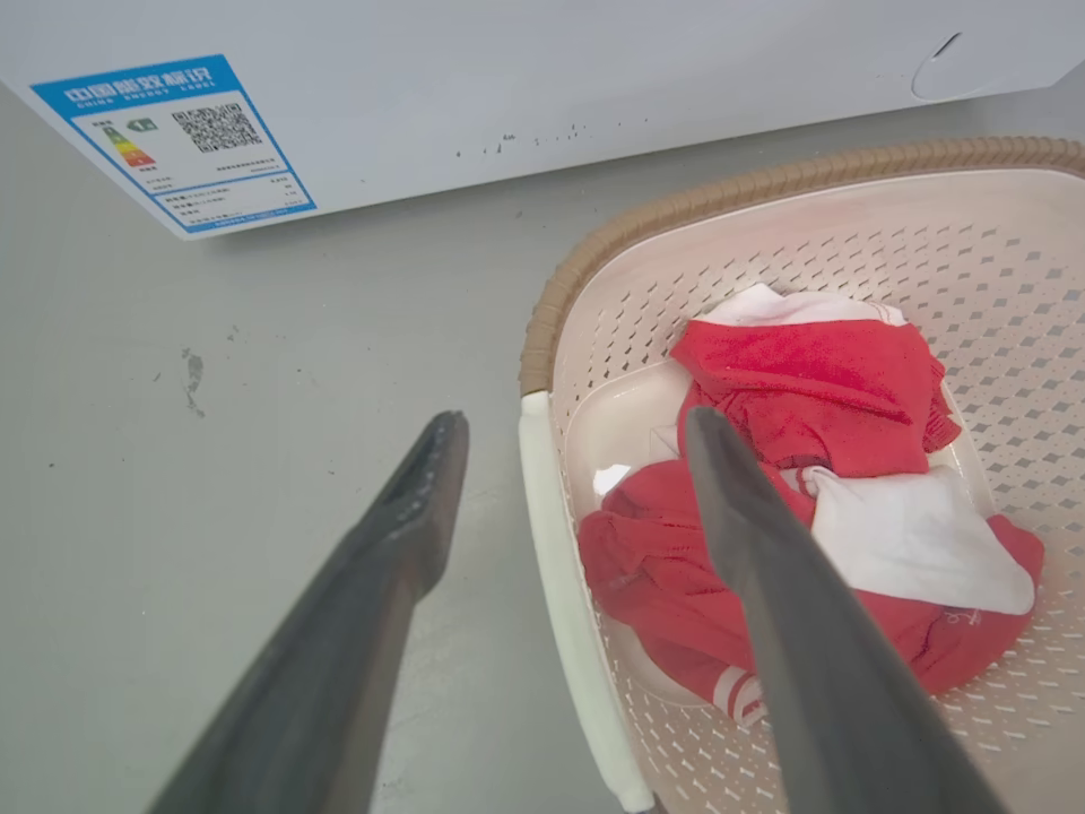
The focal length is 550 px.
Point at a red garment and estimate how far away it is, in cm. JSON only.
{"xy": [823, 388], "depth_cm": 27.8}
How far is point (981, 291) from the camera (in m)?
0.294
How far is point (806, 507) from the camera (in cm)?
24.9
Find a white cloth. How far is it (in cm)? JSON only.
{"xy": [903, 535], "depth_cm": 26.5}
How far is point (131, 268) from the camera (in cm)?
33.4
